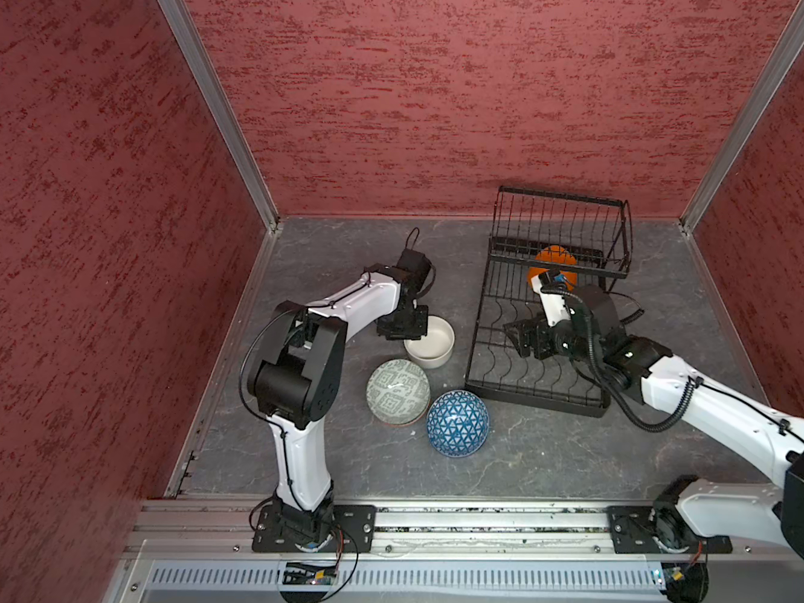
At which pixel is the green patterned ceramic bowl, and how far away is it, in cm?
(399, 391), 87.0 cm
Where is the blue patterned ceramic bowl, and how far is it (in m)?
(458, 422), 0.845 m
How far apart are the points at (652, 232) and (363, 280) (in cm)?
87.6
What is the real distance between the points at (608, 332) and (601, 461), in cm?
34.2
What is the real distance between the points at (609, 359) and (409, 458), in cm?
43.7
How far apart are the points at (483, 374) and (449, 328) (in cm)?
12.2
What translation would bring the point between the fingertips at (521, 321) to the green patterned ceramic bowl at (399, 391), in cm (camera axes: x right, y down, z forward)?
-23.8, 14.4, 3.3
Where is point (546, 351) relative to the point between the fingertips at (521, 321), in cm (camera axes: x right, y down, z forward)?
3.1, 3.7, -9.3
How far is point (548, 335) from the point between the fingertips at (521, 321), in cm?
10.6
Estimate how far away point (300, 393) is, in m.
0.51
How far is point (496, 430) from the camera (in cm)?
86.7
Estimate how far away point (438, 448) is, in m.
0.78
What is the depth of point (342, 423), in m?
0.87
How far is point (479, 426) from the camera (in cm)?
82.6
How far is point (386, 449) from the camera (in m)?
0.85
